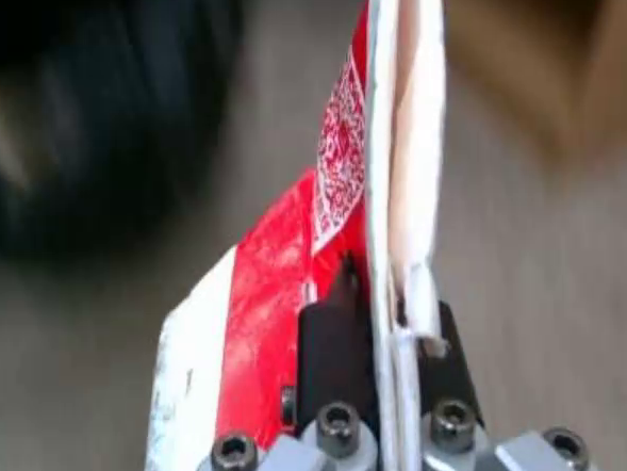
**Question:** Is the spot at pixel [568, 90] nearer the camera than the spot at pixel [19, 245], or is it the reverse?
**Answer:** The spot at pixel [19, 245]

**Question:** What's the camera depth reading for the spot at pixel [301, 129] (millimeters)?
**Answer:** 691 millimetres

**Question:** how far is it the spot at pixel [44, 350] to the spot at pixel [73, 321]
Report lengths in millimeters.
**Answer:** 32 millimetres

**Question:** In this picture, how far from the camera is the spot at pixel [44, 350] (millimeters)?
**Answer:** 461 millimetres

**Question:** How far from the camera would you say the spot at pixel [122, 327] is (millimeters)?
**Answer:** 482 millimetres

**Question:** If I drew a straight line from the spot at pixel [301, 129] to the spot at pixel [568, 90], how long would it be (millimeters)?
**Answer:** 330 millimetres

